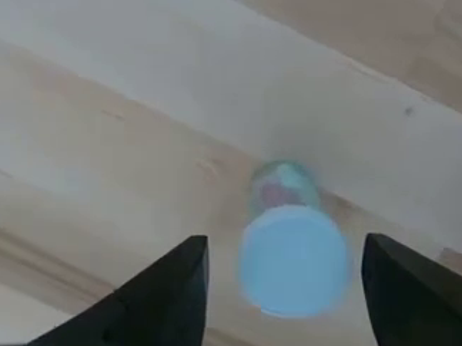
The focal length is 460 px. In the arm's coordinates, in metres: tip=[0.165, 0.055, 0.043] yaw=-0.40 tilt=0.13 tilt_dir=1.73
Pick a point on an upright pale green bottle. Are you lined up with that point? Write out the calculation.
Upright pale green bottle: pixel (291, 257)
Going straight down, the gripper lands at: (287, 254)
Offset right in the picture ≈ 0.001 m
Offset up in the picture ≈ 0.003 m
Picture right, in the arm's axes = (cos(yaw), sin(yaw)) = (cos(-0.40), sin(-0.40)) = (0.921, -0.389)
Picture up, in the arm's axes = (-sin(yaw), cos(yaw)) = (0.389, 0.921)
Move = offset right × picture right + offset up × picture up = 0.001 × (0.921, -0.389) + 0.003 × (0.389, 0.921) = (0.002, 0.002) m
Goal = tip + move = (0.165, 0.055) + (0.002, 0.002) = (0.167, 0.057) m
Distance to move = √(0.002² + 0.002²) = 0.003 m
Lined up (within 0.02 m)? 0.003 < 0.02, so yes
